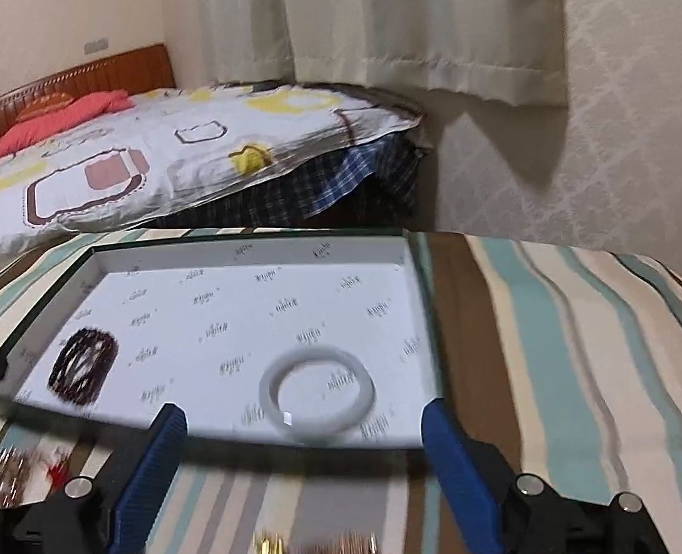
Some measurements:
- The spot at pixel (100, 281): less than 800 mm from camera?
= Yes
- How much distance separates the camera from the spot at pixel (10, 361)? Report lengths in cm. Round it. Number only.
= 22
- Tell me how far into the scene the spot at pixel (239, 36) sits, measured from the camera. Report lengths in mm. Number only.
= 1134
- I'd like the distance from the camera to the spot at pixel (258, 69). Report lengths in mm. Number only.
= 1152
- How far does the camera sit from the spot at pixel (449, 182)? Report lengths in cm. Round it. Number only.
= 94
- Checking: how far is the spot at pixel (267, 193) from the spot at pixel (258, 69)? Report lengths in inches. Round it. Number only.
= 26
